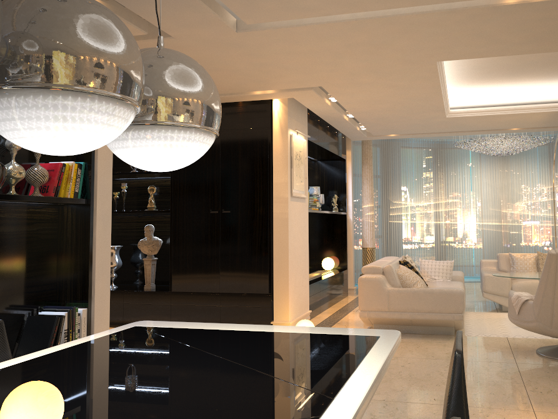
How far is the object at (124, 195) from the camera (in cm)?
699.4
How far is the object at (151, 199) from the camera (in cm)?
692.1
